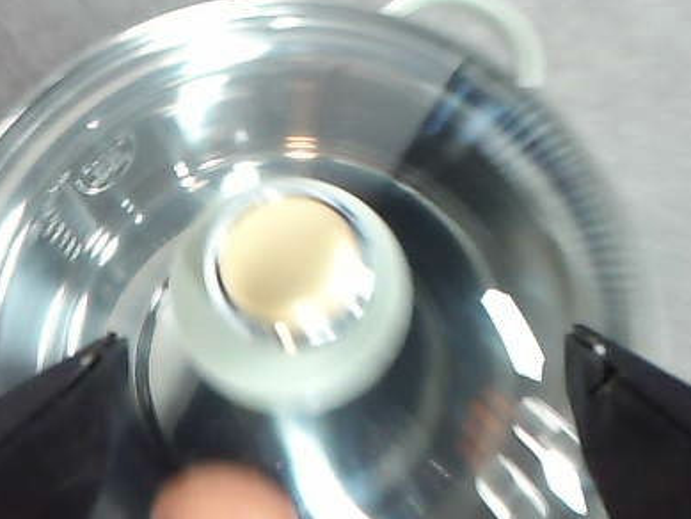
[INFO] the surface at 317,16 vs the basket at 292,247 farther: No basket visible
